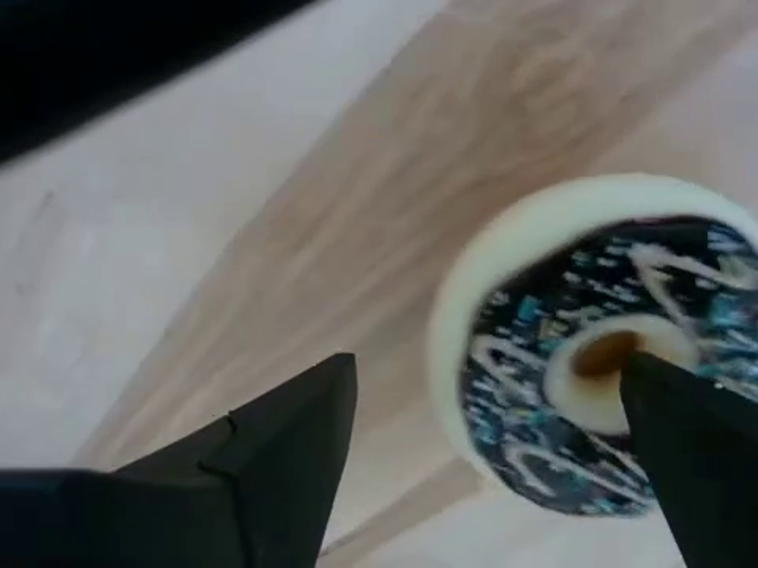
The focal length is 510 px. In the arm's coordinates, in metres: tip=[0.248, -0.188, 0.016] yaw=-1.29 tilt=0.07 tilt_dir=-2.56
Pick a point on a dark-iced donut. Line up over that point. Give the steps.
Dark-iced donut: pixel (618, 343)
Going straight down, the gripper lands at: (493, 377)
Error right in the image: about 0.025 m
Error up in the image: about 0.010 m
Image right, in the arm's axes = (cos(yaw), sin(yaw)) = (cos(-1.29), sin(-1.29)) = (0.277, -0.961)
Image up, in the arm's axes = (-sin(yaw), cos(yaw)) = (0.961, 0.277)
Move = error right * image right + error up * image up = 0.025 * (0.277, -0.961) + 0.010 * (0.961, 0.277) = (0.017, -0.021) m
Goal = tip + move = (0.248, -0.188) + (0.017, -0.021) = (0.265, -0.209) m
Distance to move = sqrt(0.017^2 + (-0.021)^2) = 0.027 m
Already lined up (within 0.02 m)? 0.027 >= 0.02, so no
